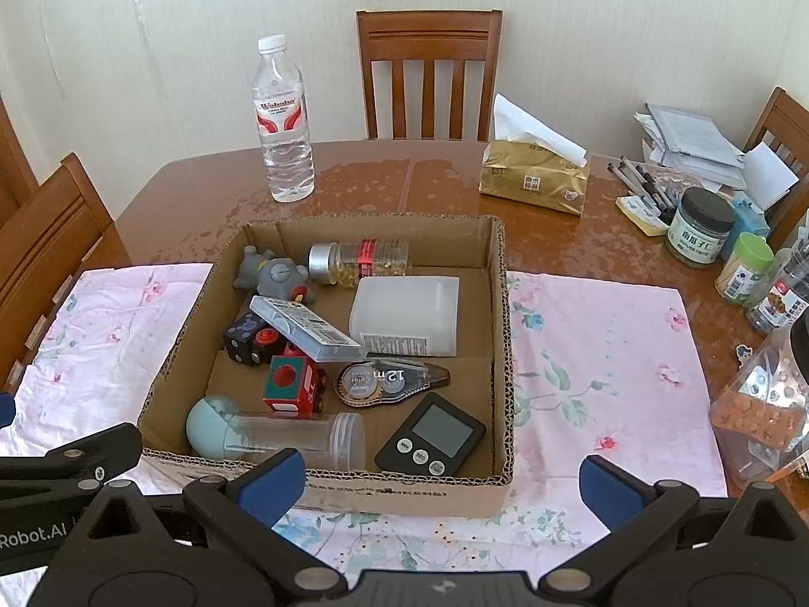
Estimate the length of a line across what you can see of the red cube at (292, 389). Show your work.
True span ≈ 4.1 cm
Edge pixels: (288, 412), (300, 353)
Span in pixels = √((300 − 288)² + (412 − 353)²) = 60 px
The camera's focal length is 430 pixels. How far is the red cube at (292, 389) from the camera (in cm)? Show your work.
Distance from the camera = focal length × true span / span in pixels = 430 × 4.1 / 60 = 29.4 cm
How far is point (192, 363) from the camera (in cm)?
30.5
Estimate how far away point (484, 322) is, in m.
0.376
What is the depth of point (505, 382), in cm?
26.3
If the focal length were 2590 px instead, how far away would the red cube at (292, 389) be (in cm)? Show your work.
Distance from the camera = focal length × true span / span in pixels = 2590 × 4.1 / 60 = 177.0 cm
